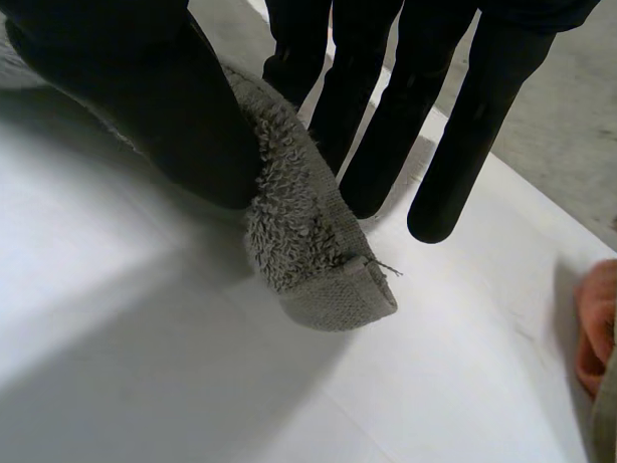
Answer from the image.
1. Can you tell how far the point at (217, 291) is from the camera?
Around 16.8 centimeters.
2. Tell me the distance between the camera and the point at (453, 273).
Around 27.2 centimeters.
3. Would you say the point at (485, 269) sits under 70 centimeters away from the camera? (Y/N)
Y.
